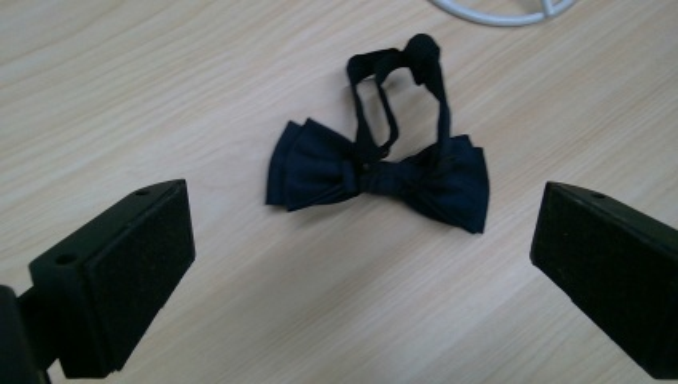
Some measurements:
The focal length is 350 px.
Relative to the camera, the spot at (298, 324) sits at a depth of 17 centimetres.
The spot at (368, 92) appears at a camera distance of 20 centimetres.
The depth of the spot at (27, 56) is 19 centimetres.
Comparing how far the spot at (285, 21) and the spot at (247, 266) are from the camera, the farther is the spot at (285, 21).
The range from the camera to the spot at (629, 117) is 21 centimetres.
